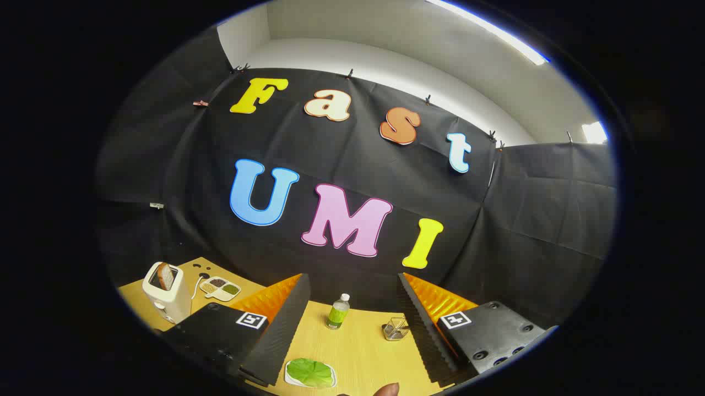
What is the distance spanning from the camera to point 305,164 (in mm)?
764

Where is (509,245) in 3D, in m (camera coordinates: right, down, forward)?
(0.802, 0.241, 0.676)

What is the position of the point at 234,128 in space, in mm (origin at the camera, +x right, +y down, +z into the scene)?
(-660, -475, 723)

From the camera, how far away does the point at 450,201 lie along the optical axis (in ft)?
2.782

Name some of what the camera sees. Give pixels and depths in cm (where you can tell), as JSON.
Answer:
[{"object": "white toaster", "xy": [166, 293]}, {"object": "wooden table", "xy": [361, 352]}, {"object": "little wire rack", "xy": [395, 329]}, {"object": "green label", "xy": [336, 314], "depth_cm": 51.9}, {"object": "small white tray", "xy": [291, 379]}]

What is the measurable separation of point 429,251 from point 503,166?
0.773 m

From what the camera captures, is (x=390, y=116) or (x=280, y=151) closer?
(x=280, y=151)

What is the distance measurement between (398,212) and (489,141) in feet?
2.824

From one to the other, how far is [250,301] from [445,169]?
3.205ft

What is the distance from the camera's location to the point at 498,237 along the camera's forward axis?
2.461 feet

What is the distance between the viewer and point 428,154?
84.5 cm

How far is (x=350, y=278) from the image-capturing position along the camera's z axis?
0.785m

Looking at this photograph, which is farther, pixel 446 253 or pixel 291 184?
pixel 446 253

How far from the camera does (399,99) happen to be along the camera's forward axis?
2.776 ft

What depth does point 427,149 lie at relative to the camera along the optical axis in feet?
2.772

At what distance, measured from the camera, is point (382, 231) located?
0.803 meters

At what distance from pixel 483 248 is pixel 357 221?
74.4 centimetres
